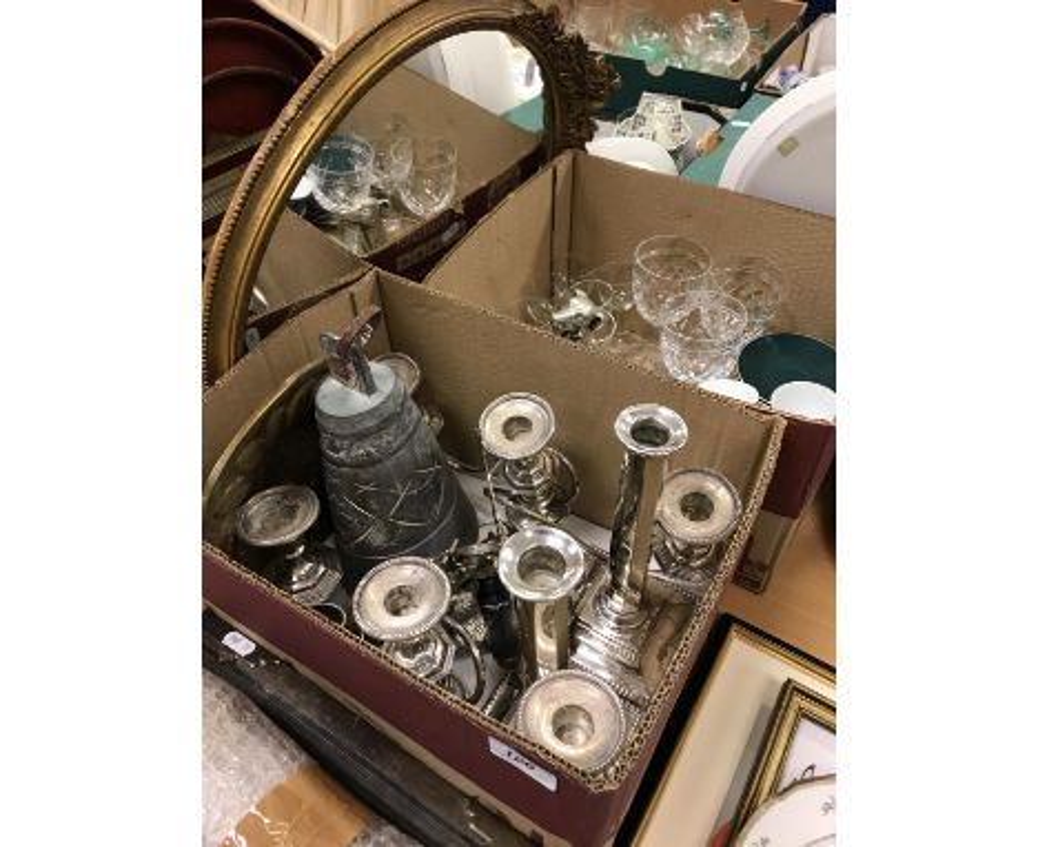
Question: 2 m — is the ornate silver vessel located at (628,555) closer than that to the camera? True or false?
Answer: True.

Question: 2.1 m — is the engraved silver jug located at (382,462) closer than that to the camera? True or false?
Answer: True.

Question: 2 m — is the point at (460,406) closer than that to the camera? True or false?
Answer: True.

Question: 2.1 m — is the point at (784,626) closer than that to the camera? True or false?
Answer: True.

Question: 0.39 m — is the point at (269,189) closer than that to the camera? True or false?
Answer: False.

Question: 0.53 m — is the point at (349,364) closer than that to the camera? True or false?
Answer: False.

